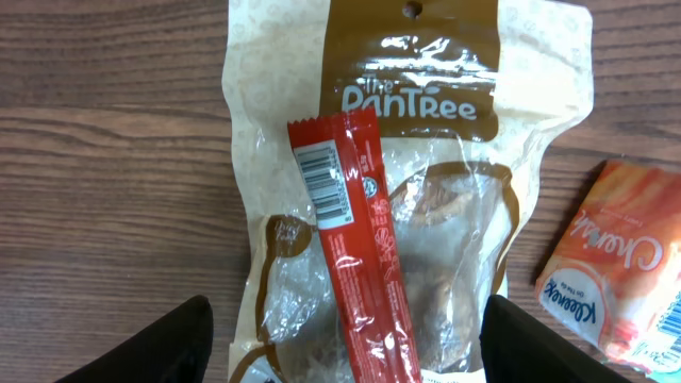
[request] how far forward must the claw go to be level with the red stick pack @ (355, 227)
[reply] 4.4 cm
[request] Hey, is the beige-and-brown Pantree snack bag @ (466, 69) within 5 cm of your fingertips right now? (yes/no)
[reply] no
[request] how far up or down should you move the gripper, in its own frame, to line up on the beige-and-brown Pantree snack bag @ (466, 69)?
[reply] 5.6 cm up
